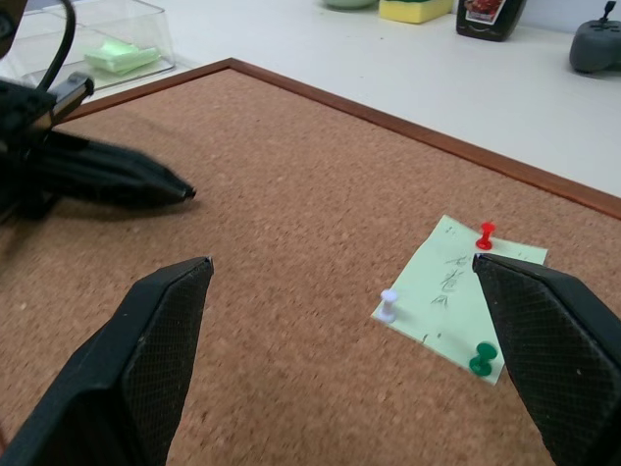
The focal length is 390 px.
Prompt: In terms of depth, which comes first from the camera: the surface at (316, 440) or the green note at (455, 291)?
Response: the surface at (316, 440)

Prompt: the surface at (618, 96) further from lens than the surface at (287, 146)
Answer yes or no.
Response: yes

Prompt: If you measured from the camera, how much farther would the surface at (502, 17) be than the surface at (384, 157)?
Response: 211 mm

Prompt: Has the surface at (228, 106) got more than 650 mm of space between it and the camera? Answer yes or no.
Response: no

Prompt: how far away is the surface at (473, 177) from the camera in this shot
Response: 234 mm

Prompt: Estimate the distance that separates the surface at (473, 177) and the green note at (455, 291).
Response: 99 mm

